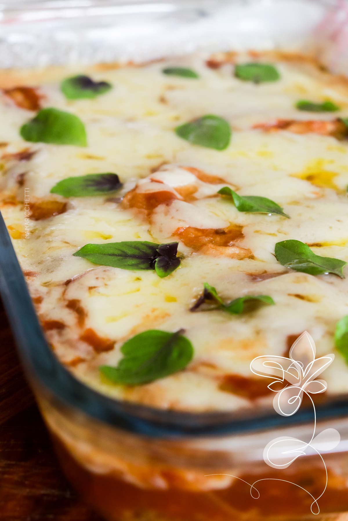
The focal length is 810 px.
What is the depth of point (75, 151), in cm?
38.9
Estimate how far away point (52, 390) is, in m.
0.24
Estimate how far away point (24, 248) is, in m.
0.33
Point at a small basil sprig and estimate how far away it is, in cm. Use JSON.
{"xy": [133, 255], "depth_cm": 30.5}
